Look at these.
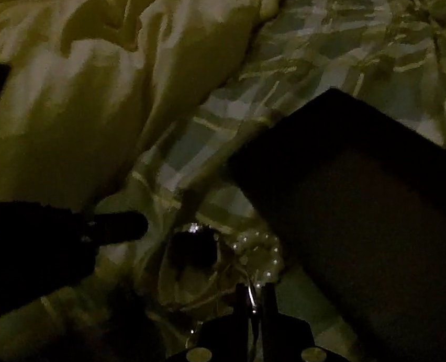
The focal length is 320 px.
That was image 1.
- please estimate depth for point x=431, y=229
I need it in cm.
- 11.3 cm
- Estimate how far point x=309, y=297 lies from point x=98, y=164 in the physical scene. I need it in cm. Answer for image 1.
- 22.0 cm
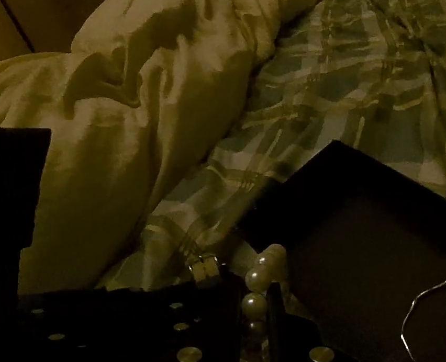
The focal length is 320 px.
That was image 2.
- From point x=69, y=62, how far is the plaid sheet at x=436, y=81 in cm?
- 39.0 cm
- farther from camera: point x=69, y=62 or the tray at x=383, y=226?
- point x=69, y=62
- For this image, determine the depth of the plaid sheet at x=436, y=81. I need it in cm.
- 22.1 cm
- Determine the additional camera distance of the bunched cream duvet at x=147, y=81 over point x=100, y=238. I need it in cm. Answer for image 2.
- 5.4 cm
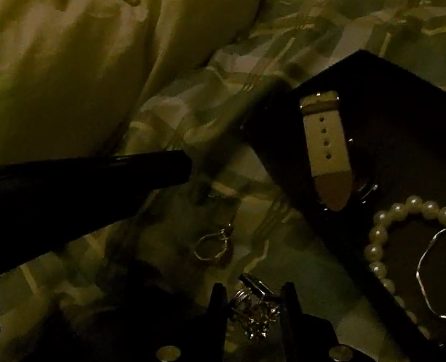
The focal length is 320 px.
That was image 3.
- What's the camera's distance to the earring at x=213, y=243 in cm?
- 19.3 cm
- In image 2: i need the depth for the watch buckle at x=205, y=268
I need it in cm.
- 19.2 cm
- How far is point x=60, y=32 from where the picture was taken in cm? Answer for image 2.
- 175.0 cm
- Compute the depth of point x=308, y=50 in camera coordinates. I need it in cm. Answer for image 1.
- 30.9 cm
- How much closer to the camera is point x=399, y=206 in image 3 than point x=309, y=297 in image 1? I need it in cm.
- 3.0 cm
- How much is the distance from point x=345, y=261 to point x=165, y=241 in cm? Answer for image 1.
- 14.5 cm
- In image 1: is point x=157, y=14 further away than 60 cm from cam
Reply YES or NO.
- NO
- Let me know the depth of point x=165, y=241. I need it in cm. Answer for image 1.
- 23.4 cm
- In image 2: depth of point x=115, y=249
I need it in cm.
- 30.1 cm
